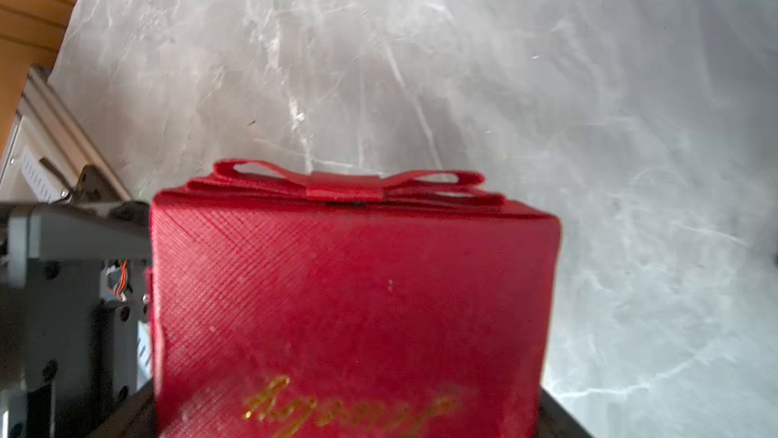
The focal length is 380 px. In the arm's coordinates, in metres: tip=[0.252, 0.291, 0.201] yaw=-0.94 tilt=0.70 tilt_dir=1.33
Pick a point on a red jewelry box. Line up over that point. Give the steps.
Red jewelry box: pixel (349, 307)
Going straight down, the gripper lands at: (342, 390)
Gap right in the picture ≈ 0.012 m
Gap up in the picture ≈ 0.026 m
Picture right, in the arm's axes = (cos(yaw), sin(yaw)) = (cos(-0.94), sin(-0.94)) = (0.590, -0.808)
Picture up, in the arm's axes = (-sin(yaw), cos(yaw)) = (0.808, 0.590)
Move = gap right × picture right + gap up × picture up = 0.012 × (0.590, -0.808) + 0.026 × (0.808, 0.590) = (0.028, 0.006) m
Target = tip + move = (0.252, 0.291) + (0.028, 0.006) = (0.280, 0.297) m
Length of the move = √(0.028² + 0.006²) = 0.029 m
Lined up before the move (within 0.02 m)? 0.029 ≥ 0.02, so no
